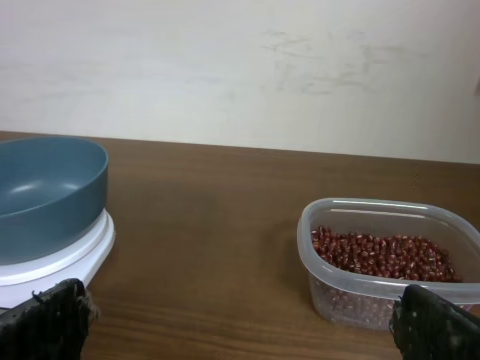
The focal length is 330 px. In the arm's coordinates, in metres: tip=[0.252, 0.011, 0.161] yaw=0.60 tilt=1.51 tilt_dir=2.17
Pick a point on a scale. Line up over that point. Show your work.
Scale: at (39, 265)
Where the gripper would land: below the image
Gap right in the image: about -0.187 m
Gap up in the image: about 0.151 m
Image right, in the arm's axes = (cos(yaw), sin(yaw)) = (cos(0.60), sin(0.60)) = (0.825, 0.565)
Image up, in the arm's axes = (-sin(yaw), cos(yaw)) = (-0.565, 0.825)
Move = gap right * image right + gap up * image up = -0.187 * (0.825, 0.565) + 0.151 * (-0.565, 0.825) = (-0.240, 0.019) m
New position = tip + move = (0.252, 0.011) + (-0.240, 0.019) = (0.012, 0.030) m
Distance to move = sqrt((-0.240)^2 + 0.019^2) = 0.241 m
Lined up already (within 0.02 m)? 0.241 >= 0.02, so no
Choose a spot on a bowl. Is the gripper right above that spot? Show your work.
Bowl: at (19, 200)
Where the gripper would land: below the image
Gap right in the image: about -0.261 m
Gap up in the image: about 0.245 m
Image right, in the arm's axes = (cos(yaw), sin(yaw)) = (cos(0.60), sin(0.60)) = (0.825, 0.565)
Image up, in the arm's axes = (-sin(yaw), cos(yaw)) = (-0.565, 0.825)
Move = gap right * image right + gap up * image up = -0.261 * (0.825, 0.565) + 0.245 * (-0.565, 0.825) = (-0.354, 0.055) m
New position = tip + move = (0.252, 0.011) + (-0.354, 0.055) = (-0.102, 0.066) m
Distance to move = sqrt((-0.354)^2 + 0.055^2) = 0.358 m
Lined up (within 0.02 m)? 0.358 >= 0.02, so no
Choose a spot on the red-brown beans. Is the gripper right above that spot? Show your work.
Red-brown beans: at (380, 254)
Where the gripper would land: below the image
Gap right in the image: about 0.129 m
Gap up in the image: about 0.172 m
Image right, in the arm's axes = (cos(yaw), sin(yaw)) = (cos(0.60), sin(0.60)) = (0.825, 0.565)
Image up, in the arm's axes = (-sin(yaw), cos(yaw)) = (-0.565, 0.825)
Move = gap right * image right + gap up * image up = 0.129 * (0.825, 0.565) + 0.172 * (-0.565, 0.825) = (0.009, 0.215) m
New position = tip + move = (0.252, 0.011) + (0.009, 0.215) = (0.261, 0.226) m
Distance to move = sqrt(0.009^2 + 0.215^2) = 0.215 m
Lined up (within 0.02 m)? 0.215 >= 0.02, so no
